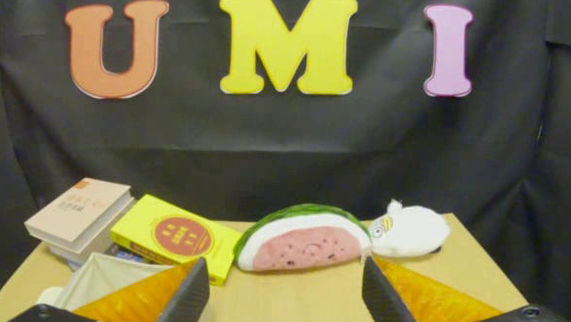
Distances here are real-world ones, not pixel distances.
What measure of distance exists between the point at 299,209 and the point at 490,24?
772 mm

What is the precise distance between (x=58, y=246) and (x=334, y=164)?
2.321 ft

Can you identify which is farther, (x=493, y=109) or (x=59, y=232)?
(x=493, y=109)

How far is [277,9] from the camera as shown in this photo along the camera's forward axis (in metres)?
0.67

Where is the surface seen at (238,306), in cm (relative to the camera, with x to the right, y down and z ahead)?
(-9.1, 32.1, 53.7)

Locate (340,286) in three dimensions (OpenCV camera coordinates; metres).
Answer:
(0.110, 0.298, 0.595)

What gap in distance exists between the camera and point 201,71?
72.6 centimetres

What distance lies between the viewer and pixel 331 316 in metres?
0.51

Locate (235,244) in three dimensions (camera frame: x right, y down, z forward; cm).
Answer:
(-10.9, 20.9, 66.0)

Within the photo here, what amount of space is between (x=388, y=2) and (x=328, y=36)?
193 mm

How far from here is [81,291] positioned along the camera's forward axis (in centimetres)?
36.9

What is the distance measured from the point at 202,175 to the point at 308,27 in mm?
513

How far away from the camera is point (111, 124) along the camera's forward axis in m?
0.76

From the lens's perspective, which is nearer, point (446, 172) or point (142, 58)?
point (142, 58)

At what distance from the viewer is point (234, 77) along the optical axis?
0.73 metres

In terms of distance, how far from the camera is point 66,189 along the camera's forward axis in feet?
2.71

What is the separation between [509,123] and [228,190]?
33.98 inches

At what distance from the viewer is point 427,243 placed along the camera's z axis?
0.62 m

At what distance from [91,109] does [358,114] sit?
72.4cm

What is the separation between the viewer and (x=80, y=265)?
19.93 inches

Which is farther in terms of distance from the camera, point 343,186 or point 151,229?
point 343,186
